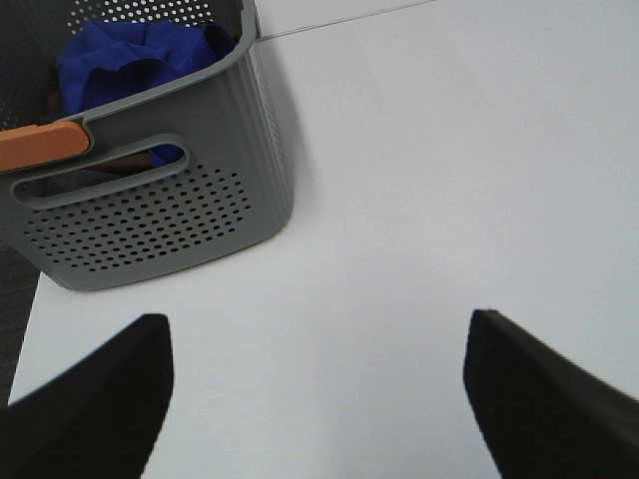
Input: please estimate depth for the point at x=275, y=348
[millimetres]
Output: 393
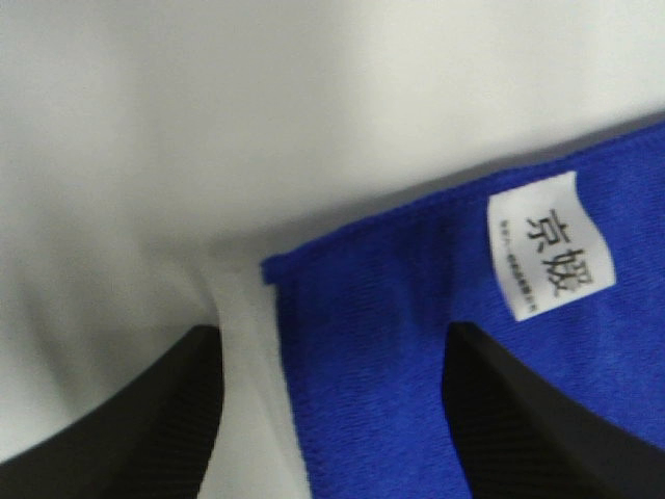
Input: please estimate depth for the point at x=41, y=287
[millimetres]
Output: 111
